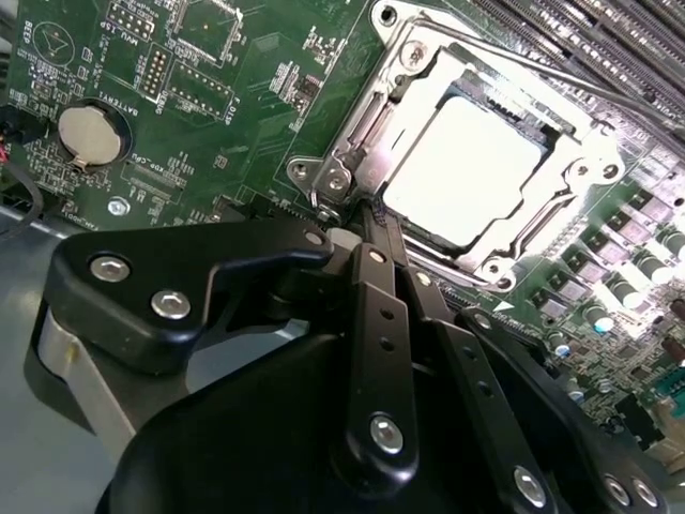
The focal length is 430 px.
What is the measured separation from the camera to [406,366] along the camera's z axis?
8.1cm

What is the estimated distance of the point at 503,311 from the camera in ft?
0.60

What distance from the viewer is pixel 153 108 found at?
0.14m

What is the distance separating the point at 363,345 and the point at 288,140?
0.09 metres

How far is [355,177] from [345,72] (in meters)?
0.03

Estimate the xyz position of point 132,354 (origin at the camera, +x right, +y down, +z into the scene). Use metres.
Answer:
(-0.034, 0.017, 0.069)

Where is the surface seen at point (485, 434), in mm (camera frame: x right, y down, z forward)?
(25, 31, 72)

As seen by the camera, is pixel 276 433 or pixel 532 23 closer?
pixel 276 433

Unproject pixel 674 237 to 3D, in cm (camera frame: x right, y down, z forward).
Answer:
(12.8, -0.6, 16.1)

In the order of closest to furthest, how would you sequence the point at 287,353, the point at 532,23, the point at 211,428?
the point at 211,428, the point at 287,353, the point at 532,23

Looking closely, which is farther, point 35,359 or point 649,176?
point 649,176

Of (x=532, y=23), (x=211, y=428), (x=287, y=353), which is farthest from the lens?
(x=532, y=23)

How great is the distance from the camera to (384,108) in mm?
134

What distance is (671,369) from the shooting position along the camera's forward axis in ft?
0.65

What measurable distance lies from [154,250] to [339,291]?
48 millimetres

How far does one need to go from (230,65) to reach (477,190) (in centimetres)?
9.1

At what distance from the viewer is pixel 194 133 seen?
0.14 m

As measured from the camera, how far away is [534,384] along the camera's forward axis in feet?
0.32

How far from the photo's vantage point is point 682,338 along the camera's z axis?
0.621 feet

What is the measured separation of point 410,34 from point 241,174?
72 millimetres

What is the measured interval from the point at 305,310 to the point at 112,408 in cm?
5.4

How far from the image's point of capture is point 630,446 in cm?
20.9

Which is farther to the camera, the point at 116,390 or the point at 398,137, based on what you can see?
the point at 398,137
